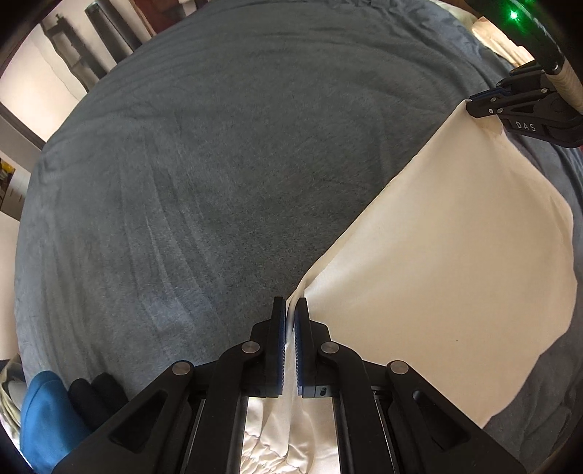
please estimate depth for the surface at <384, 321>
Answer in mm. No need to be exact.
124 mm.
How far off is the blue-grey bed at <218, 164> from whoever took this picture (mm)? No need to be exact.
187 mm.
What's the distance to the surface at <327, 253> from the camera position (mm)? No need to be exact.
142 mm.
